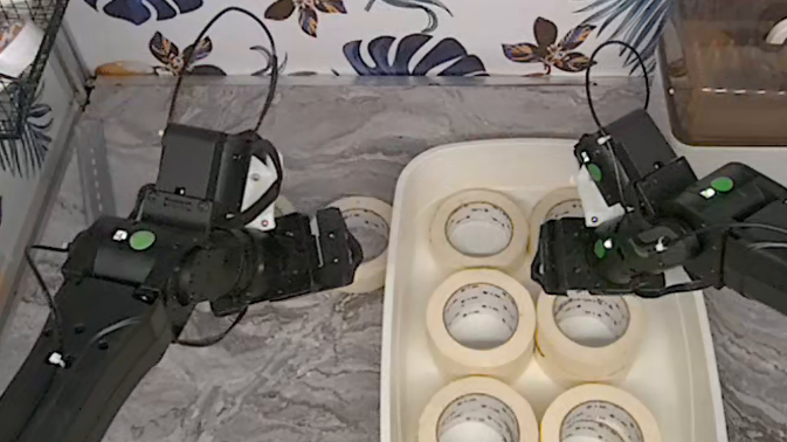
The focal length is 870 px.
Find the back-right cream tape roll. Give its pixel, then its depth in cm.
(482, 229), 106.6 cm
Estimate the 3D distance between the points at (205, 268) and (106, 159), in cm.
64.3
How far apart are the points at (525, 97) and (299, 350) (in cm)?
48.0
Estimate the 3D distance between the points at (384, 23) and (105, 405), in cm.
77.3
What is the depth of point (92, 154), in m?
1.150
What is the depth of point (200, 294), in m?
0.582
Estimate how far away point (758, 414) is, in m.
0.931
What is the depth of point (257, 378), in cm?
95.3
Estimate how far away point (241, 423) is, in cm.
92.1
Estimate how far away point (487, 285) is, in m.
0.945
